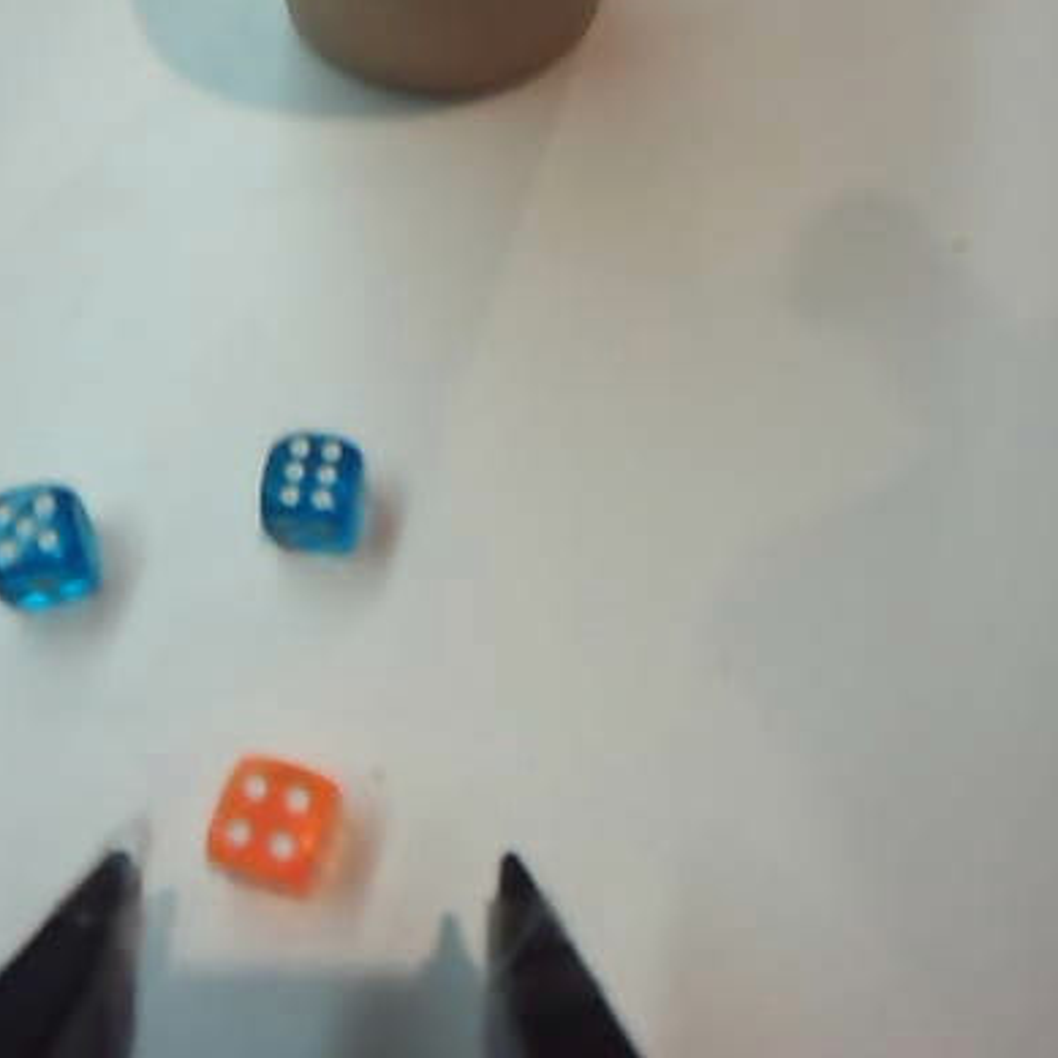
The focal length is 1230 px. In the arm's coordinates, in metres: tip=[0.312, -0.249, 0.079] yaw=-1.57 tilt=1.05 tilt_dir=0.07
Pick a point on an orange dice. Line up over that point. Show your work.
Orange dice: at (273, 828)
Where the gripper would land: (390, 979)
Error right in the image ≈ -0.012 m
Error up in the image ≈ 0.013 m
Image right, in the arm's axes = (cos(yaw), sin(yaw)) = (cos(-1.57), sin(-1.57)) = (0.001, -1.000)
Image up, in the arm's axes = (-sin(yaw), cos(yaw)) = (1.000, 0.001)
Move = error right × image right + error up × image up = -0.012 × (0.001, -1.000) + 0.013 × (1.000, 0.001) = (0.013, 0.012) m
Goal = tip + move = (0.312, -0.249) + (0.013, 0.012) = (0.325, -0.237) m
Length of the move = √(0.013² + 0.012²) = 0.018 m
Lined up before the move (within 0.02 m)? 0.018 < 0.02, so yes
